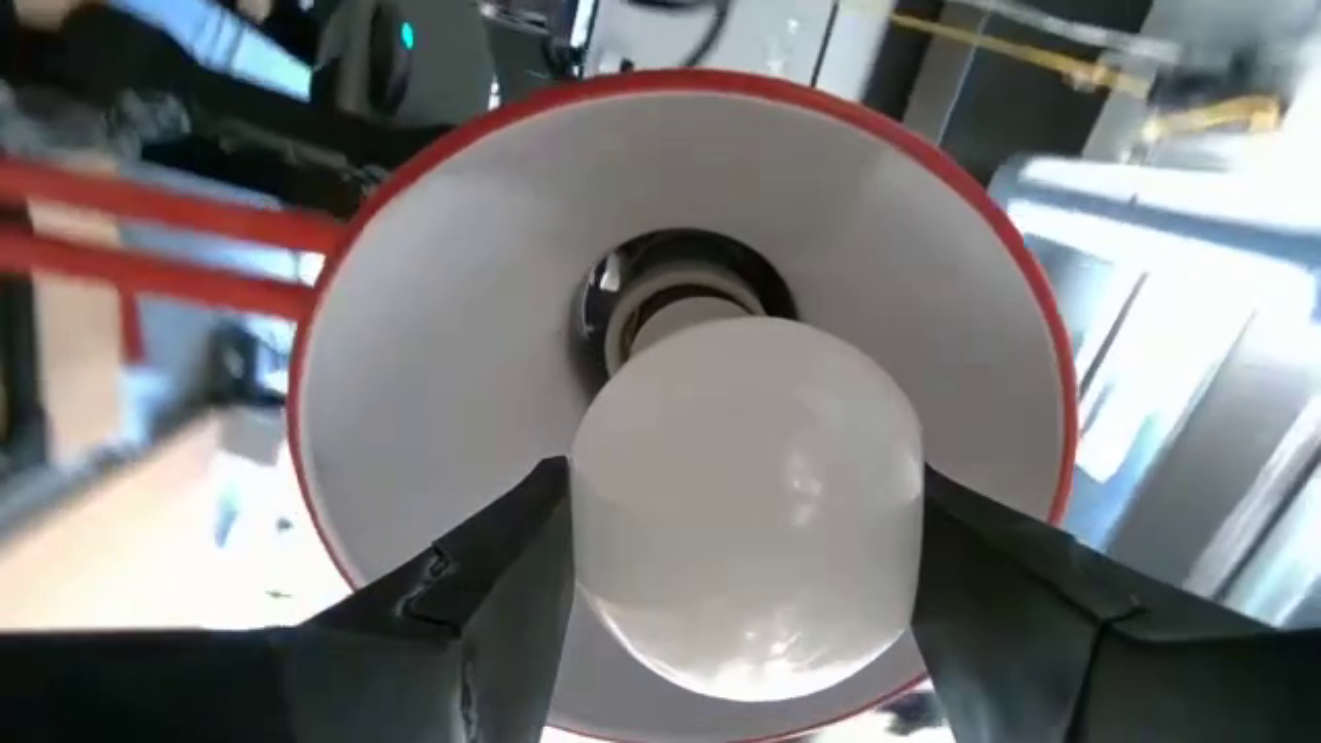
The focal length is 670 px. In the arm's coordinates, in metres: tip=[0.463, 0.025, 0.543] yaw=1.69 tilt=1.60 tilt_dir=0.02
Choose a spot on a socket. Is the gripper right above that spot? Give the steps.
Socket: at (665, 300)
Going straight down, the gripper lands: left of the image
Offset right in the image ≈ 0.013 m
Offset up in the image ≈ -0.039 m
Image right, in the arm's axes = (cos(yaw), sin(yaw)) = (cos(1.69), sin(1.69)) = (-0.119, 0.993)
Image up, in the arm's axes = (-sin(yaw), cos(yaw)) = (-0.993, -0.119)
Move = offset right · image right + offset up · image up = 0.013 · (-0.119, 0.993) + (-0.039) · (-0.993, -0.119) = (0.037, 0.018) m
Goal = tip + move = (0.463, 0.025) + (0.037, 0.018) = (0.500, 0.043) m
Length of the move = √(0.037² + 0.018²) = 0.041 m
Lined up (within 0.02 m)? 0.041 ≥ 0.02, so no
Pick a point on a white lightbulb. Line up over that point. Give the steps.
White lightbulb: at (744, 496)
Going straight down, the gripper lands: left of the image
Offset right in the image ≈ 0.009 m
Offset up in the image ≈ 0.015 m
Image right, in the arm's axes = (cos(yaw), sin(yaw)) = (cos(1.69), sin(1.69)) = (-0.119, 0.993)
Image up, in the arm's axes = (-sin(yaw), cos(yaw)) = (-0.993, -0.119)
Move = offset right · image right + offset up · image up = 0.009 · (-0.119, 0.993) + 0.015 · (-0.993, -0.119) = (-0.016, 0.007) m
Goal = tip + move = (0.463, 0.025) + (-0.016, 0.007) = (0.447, 0.032) m
Length of the move = √((-0.016)² + 0.007²) = 0.017 m
Lined up to begin with (within 0.02 m)? 0.017 < 0.02, so yes
